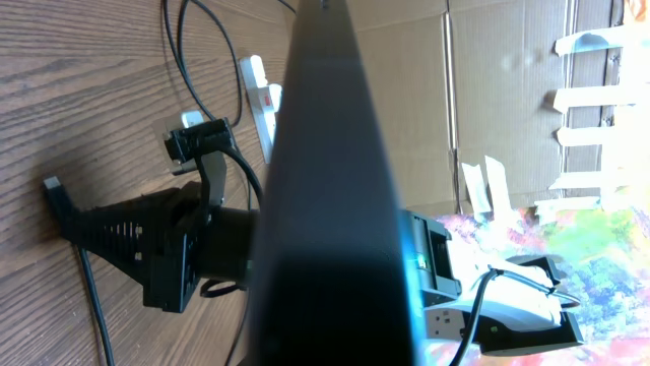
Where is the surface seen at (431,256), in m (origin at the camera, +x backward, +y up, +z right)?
(-0.261, -0.058, 0.083)

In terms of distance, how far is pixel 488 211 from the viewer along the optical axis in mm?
1057

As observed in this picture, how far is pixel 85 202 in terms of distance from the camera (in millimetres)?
268

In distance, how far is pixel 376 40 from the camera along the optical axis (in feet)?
3.051

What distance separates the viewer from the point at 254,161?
612 millimetres

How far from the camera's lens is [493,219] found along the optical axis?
1065mm

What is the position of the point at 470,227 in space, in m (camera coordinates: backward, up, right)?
(-1.086, -0.143, 0.478)

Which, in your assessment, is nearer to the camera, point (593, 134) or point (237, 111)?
point (237, 111)

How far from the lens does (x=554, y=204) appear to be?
3.342ft

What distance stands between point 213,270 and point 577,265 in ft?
4.138

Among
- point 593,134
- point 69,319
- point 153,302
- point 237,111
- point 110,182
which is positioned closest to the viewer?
point 153,302

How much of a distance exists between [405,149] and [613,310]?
0.913 m

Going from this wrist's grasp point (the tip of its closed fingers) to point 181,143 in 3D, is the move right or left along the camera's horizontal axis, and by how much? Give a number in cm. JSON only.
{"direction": "left", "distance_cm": 9.4}

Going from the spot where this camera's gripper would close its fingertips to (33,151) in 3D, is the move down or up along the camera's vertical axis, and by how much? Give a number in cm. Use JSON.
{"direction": "up", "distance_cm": 5.6}

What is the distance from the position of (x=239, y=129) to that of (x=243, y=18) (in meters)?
0.240

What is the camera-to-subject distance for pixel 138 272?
23.2 cm

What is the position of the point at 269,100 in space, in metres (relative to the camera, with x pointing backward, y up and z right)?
(-0.601, 0.152, -0.102)

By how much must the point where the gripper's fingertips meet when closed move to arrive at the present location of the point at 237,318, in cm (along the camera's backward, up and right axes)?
(-38.8, -16.4, -12.9)

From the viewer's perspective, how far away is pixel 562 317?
0.342 m

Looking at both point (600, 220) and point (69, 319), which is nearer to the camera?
point (69, 319)

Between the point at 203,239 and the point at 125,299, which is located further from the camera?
the point at 125,299

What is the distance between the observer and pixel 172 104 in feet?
1.288

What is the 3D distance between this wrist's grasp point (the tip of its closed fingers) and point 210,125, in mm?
165

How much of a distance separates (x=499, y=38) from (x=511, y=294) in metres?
0.809

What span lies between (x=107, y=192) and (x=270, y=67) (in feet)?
1.828

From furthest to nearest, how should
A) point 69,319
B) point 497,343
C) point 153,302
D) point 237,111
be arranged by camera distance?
point 237,111 > point 497,343 > point 69,319 > point 153,302

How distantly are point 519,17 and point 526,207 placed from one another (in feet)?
1.822
